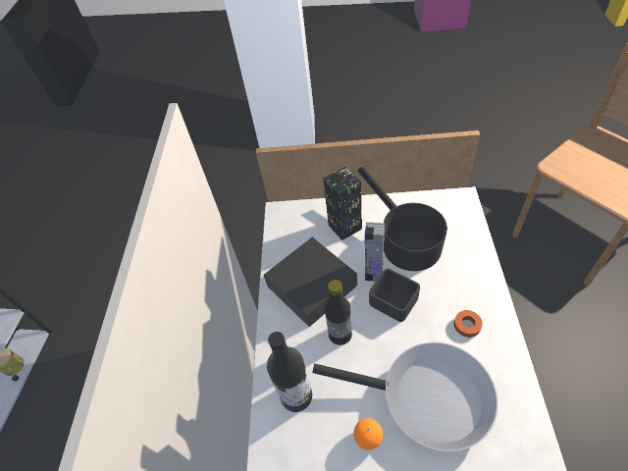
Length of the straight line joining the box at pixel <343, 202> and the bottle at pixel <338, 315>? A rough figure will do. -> 334 millimetres
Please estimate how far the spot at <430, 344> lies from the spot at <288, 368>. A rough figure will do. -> 372 millimetres
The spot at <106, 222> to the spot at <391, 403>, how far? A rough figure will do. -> 2138 millimetres
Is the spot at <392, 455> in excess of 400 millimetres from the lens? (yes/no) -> Yes
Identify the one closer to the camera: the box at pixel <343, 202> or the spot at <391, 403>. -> The spot at <391, 403>
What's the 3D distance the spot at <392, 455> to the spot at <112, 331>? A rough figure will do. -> 627 millimetres
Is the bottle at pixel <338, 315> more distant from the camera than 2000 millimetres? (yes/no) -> No
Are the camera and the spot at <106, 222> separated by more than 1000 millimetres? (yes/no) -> Yes
